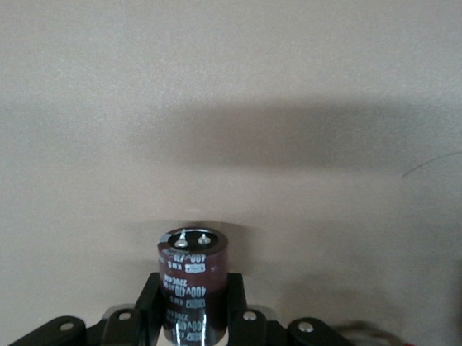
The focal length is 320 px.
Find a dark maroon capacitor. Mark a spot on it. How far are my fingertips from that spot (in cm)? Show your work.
Where the fingertips would meet: pixel (194, 302), depth ~ 16.4 cm
Dark maroon capacitor: pixel (192, 253), depth ~ 12.6 cm
Ahead = object depth - fingertip depth = 12.6 - 16.4 = -3.8 cm
Right of the fingertips ~ 0.2 cm
Down from the fingertips ~ -3.4 cm
Straight-line distance = sqrt(ahead**2 + right**2 + down**2) = sqrt((-3.8)**2 + 0.2**2 + (-3.4)**2) = 5.1 cm
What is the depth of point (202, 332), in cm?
13.1
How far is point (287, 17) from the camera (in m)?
0.139
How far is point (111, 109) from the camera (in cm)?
15.6
